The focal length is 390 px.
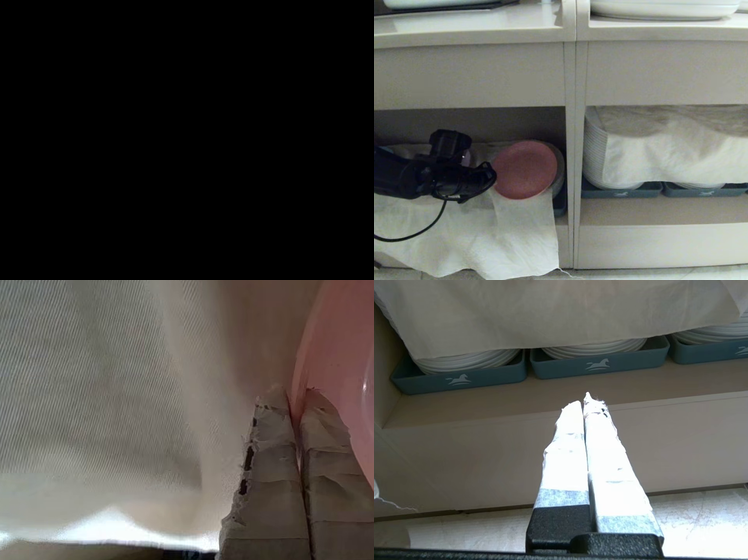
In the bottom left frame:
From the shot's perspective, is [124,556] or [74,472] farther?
[124,556]

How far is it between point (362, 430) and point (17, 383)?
5.14 inches

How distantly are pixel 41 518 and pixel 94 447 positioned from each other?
1.61 inches

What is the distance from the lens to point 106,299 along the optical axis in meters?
0.132

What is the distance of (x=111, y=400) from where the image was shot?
14.6cm

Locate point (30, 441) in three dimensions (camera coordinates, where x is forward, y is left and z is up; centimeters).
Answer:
(14.6, 5.2, -0.7)

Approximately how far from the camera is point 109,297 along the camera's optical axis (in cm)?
13.2

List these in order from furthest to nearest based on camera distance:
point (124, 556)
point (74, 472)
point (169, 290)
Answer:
1. point (124, 556)
2. point (74, 472)
3. point (169, 290)

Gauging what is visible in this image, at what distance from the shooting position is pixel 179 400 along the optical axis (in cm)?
14.7

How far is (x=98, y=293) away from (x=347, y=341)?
0.288ft

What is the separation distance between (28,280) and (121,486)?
0.081 metres

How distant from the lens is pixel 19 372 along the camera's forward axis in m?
0.135

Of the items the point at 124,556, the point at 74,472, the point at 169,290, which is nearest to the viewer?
the point at 169,290

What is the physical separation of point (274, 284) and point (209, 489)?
0.279 feet

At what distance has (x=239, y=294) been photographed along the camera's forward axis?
0.128 m

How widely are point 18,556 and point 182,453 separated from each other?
590 mm

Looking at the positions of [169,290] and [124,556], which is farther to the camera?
[124,556]

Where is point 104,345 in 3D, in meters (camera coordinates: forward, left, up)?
(0.138, 0.026, 0.025)

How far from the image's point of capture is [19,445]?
146 millimetres

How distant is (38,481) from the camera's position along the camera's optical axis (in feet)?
0.509

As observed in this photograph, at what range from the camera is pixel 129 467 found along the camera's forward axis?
0.524ft

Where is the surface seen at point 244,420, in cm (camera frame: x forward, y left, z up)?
(14.3, -2.1, 0.0)
